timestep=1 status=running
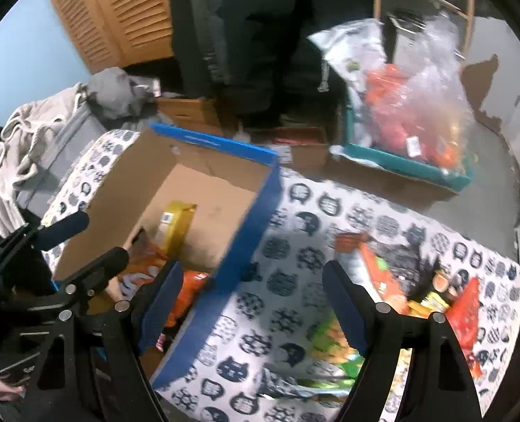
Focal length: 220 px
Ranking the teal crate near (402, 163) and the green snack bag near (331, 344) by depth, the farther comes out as the teal crate.
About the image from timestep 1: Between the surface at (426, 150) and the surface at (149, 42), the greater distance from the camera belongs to the surface at (149, 42).
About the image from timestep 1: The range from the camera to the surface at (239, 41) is three hundred forty-eight millimetres.
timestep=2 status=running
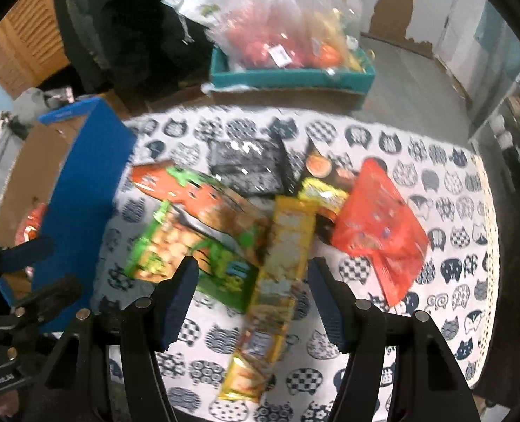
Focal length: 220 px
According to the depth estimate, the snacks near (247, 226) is one hundred ninety-one millimetres from the camera.
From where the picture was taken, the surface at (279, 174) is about two hundred forty-one millimetres away.
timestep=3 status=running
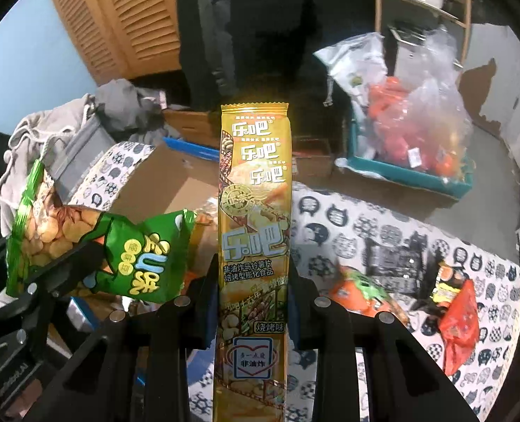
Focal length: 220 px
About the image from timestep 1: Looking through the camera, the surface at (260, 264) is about two hundred eighty-eight millimetres away.
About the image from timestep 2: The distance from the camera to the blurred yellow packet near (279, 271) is one hundred ninety-one millimetres.
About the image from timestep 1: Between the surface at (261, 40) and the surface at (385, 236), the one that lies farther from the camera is the surface at (261, 40).
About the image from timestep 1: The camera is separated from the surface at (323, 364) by two hundred twenty-seven millimetres.
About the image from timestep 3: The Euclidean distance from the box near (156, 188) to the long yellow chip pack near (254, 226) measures three hundred eleven millimetres.
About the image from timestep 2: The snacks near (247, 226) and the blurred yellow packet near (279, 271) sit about fifty millimetres from each other.
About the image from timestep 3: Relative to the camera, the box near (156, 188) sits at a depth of three hundred forty-nine millimetres.
